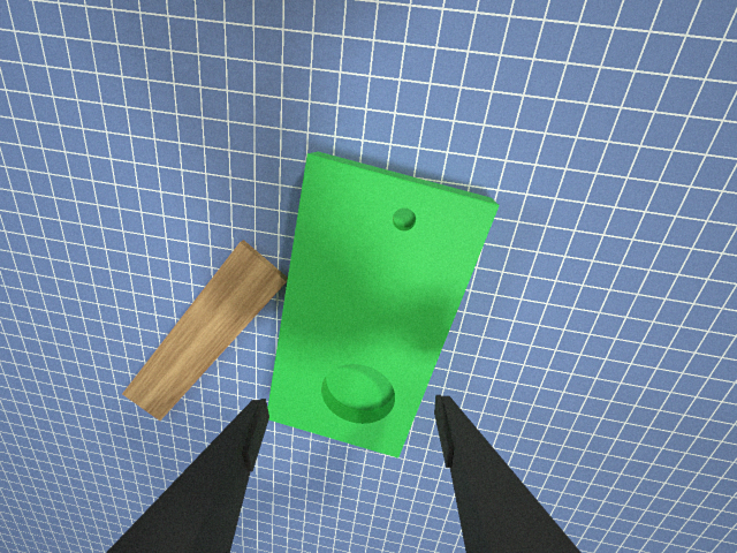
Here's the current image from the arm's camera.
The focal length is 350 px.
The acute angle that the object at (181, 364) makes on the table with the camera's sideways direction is 48 degrees.
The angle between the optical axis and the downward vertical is 24 degrees.
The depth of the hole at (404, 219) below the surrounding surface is 0.6 cm.
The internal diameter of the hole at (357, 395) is 4.2 cm.
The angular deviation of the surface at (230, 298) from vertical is 90 degrees.
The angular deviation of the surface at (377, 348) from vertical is 90 degrees.
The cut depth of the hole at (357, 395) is 1.1 cm.
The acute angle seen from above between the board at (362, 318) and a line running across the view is 76 degrees.
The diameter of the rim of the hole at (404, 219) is 1.0 cm.
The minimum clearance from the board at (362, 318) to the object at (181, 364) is 0.4 cm.
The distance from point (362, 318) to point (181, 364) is 13.2 cm.
